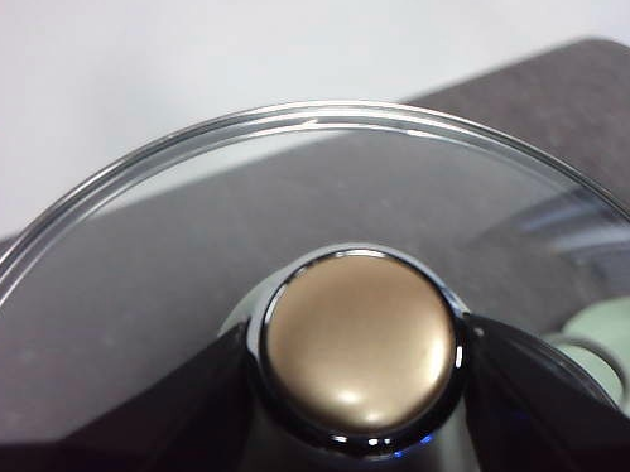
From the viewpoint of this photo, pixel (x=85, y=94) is 665 mm away.
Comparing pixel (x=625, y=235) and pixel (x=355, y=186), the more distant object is pixel (x=355, y=186).
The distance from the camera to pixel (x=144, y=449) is 79 mm.
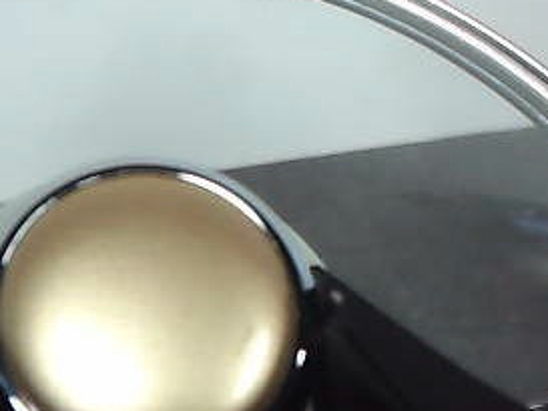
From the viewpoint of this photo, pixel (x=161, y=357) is 99 mm away.
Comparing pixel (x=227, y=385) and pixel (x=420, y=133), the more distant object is pixel (x=420, y=133).
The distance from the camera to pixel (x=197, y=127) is 849 mm.
